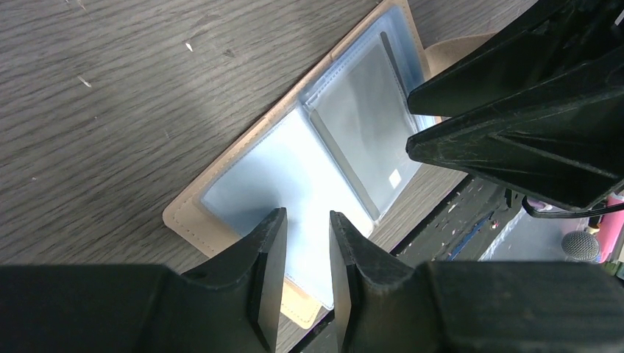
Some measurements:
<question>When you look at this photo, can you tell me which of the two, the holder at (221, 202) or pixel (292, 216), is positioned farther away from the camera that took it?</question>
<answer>pixel (292, 216)</answer>
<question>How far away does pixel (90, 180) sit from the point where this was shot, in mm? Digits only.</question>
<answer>104</answer>
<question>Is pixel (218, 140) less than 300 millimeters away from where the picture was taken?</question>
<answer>yes</answer>
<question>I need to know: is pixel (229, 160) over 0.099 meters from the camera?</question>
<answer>yes</answer>
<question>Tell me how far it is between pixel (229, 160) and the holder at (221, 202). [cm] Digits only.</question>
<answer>1.8</answer>
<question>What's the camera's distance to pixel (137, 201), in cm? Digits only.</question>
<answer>11.5</answer>
